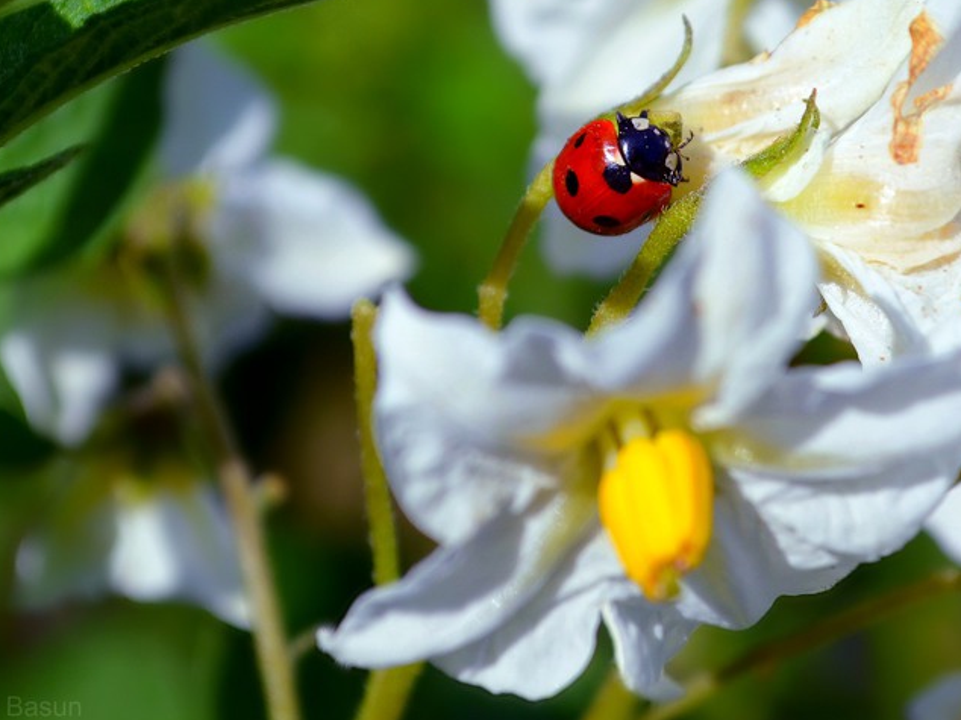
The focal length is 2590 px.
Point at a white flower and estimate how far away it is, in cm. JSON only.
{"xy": [647, 464], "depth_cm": 11.5}
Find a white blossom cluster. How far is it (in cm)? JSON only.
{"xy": [129, 340], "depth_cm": 17.7}
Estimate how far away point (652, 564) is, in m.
0.11
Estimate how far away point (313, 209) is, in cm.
18.1
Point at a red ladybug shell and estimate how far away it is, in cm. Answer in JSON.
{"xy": [604, 184], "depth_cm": 12.7}
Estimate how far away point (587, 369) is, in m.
0.11
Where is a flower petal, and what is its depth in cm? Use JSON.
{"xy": [861, 446], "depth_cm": 11.3}
